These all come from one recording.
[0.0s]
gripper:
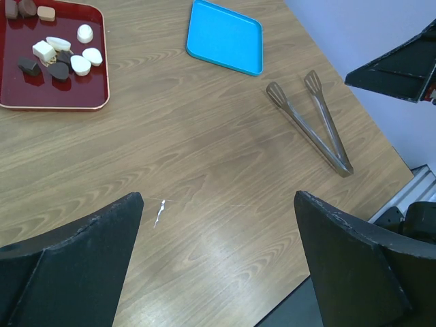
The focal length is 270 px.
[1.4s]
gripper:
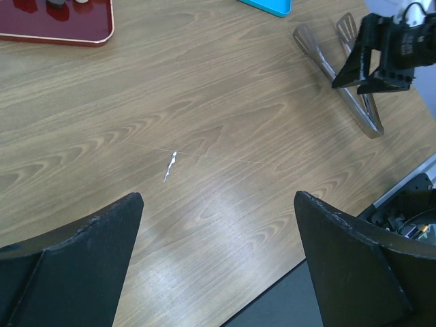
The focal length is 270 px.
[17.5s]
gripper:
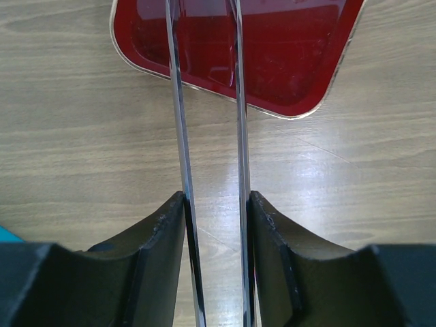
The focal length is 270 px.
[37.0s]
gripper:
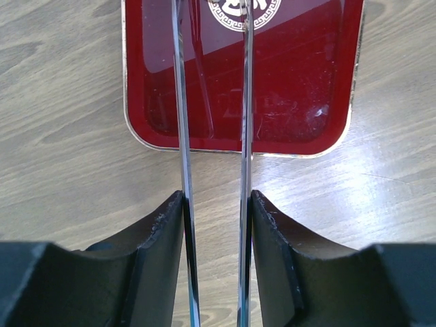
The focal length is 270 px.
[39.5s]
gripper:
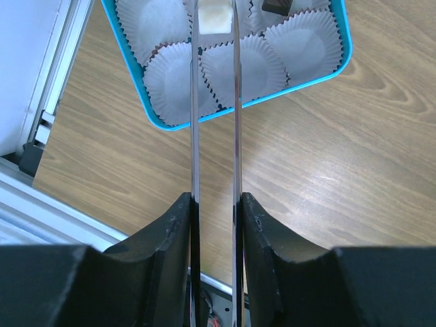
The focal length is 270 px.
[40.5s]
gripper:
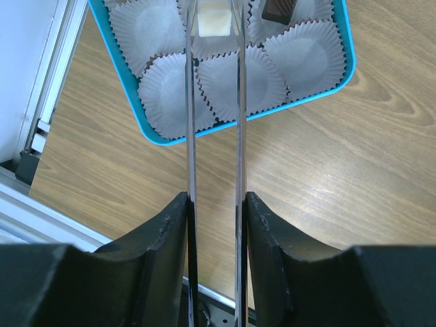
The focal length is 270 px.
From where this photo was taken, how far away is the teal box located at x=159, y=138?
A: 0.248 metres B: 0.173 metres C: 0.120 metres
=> A
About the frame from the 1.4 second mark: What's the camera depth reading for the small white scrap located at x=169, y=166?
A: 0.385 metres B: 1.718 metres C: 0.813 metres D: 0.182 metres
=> A
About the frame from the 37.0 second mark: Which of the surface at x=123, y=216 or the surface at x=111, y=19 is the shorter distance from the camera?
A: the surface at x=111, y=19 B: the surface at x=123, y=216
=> A
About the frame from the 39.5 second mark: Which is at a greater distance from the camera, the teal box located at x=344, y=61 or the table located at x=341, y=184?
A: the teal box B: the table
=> B
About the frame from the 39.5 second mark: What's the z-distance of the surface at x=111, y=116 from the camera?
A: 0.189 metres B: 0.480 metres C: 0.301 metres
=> C
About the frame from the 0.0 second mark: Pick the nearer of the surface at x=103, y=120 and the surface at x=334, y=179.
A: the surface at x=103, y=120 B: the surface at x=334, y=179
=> A
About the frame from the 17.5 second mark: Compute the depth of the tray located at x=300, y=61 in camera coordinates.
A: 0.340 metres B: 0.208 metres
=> B
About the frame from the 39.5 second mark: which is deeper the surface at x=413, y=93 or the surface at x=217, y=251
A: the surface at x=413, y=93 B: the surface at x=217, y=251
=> B
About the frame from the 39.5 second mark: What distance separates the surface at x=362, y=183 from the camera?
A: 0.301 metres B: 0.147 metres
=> A
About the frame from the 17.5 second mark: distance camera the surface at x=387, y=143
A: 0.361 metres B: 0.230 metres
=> B
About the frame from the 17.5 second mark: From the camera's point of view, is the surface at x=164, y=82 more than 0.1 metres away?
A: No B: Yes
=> B
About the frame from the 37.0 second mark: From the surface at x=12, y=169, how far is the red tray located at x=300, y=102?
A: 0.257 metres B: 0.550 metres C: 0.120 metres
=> A
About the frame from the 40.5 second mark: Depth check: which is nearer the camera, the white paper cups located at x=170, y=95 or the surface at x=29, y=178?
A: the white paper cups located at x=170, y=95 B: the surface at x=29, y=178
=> A
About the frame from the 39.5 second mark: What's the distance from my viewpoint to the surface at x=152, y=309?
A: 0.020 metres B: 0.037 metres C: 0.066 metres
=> C
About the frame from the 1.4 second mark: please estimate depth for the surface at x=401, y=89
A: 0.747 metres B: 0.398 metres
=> B
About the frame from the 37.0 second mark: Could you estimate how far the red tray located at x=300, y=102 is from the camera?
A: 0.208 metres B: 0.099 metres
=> A
